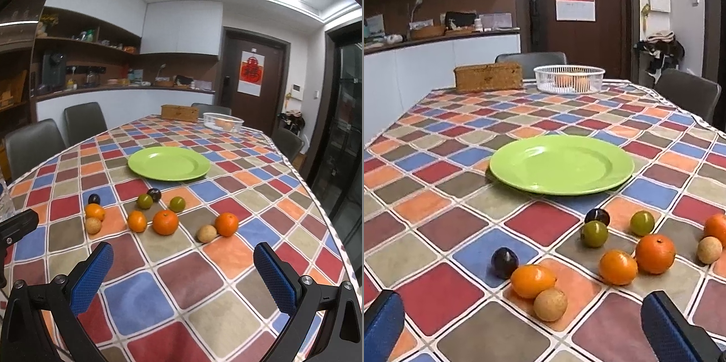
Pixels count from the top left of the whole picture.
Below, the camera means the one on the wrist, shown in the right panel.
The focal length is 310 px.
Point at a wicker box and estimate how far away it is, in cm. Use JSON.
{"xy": [487, 76], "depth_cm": 107.5}
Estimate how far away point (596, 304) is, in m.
0.25
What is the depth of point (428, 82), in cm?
203.3
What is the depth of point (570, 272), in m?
0.29
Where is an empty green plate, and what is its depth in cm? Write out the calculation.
Location: (562, 165)
Edges: (488, 165), (635, 165)
Size in pixels = 635 − 488 = 147 px
True size ≈ 22.2 cm
Distance = focal length × true size / size in pixels = 310 × 22.2 / 147 = 46.8 cm
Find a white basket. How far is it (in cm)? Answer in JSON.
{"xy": [570, 76], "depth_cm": 94.9}
